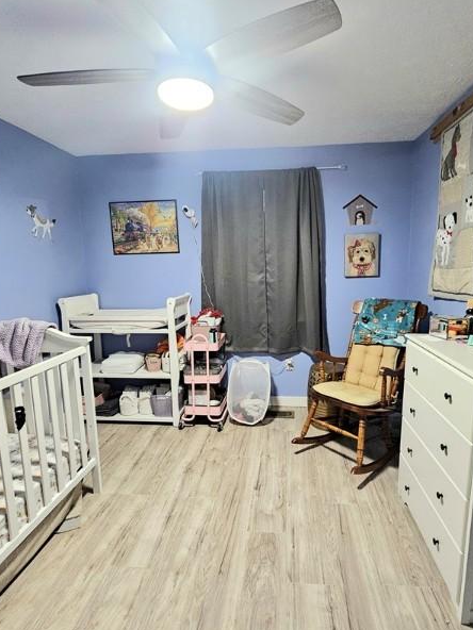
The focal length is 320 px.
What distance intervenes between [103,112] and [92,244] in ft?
4.08

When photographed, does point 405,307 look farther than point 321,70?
Yes

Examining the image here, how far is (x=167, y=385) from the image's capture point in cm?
281

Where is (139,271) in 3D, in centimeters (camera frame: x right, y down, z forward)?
(-89, -41, 303)

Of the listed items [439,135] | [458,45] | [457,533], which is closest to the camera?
[457,533]

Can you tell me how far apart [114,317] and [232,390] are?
1.15 m

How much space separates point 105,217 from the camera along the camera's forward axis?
117 inches

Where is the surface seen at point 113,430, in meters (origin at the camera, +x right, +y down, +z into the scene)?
(-1.00, 0.95, 2.71)

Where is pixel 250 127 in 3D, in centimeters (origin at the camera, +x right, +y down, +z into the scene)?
(11, -136, 228)

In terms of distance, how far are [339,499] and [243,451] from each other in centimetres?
75

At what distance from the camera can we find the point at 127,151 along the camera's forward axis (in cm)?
280

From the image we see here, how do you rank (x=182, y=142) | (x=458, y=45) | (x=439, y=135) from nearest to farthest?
(x=458, y=45) < (x=439, y=135) < (x=182, y=142)

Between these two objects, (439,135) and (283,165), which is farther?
(283,165)

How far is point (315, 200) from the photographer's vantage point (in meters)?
2.65

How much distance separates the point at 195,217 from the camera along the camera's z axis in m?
2.86

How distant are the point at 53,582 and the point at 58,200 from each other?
256cm

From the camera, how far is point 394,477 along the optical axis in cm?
195

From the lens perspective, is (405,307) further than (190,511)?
Yes

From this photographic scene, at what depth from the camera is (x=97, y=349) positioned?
9.90ft

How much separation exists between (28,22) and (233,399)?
250 cm

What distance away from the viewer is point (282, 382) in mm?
2962

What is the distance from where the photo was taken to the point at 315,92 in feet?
5.91

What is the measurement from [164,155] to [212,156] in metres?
0.42
